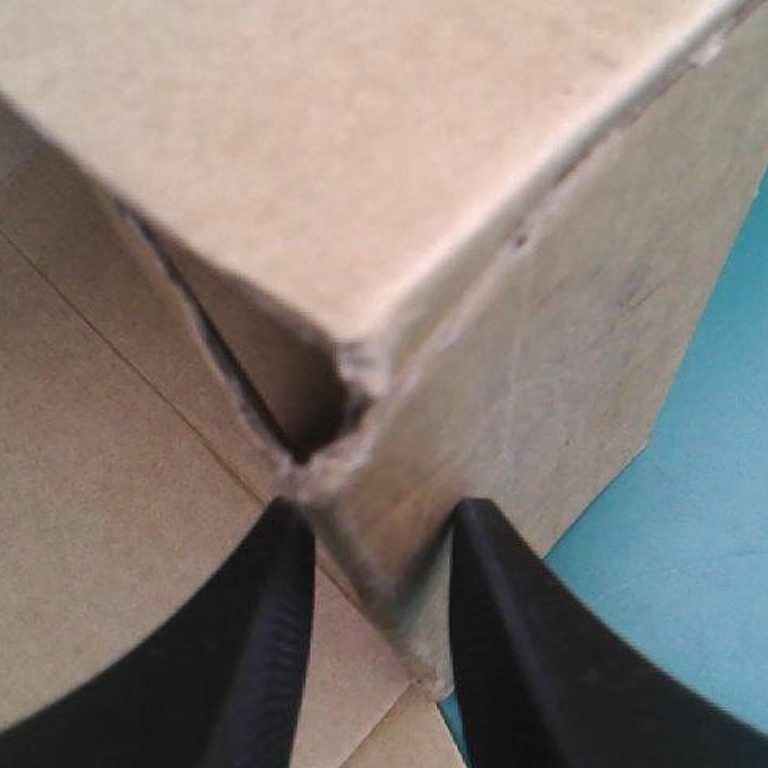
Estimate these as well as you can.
What 3D move, in the hand's own frame, puts the fingertips on the box seen at x=434, y=228? Answer in a sentence. 0.4 cm right, 5.9 cm up and 3.5 cm back to get there.
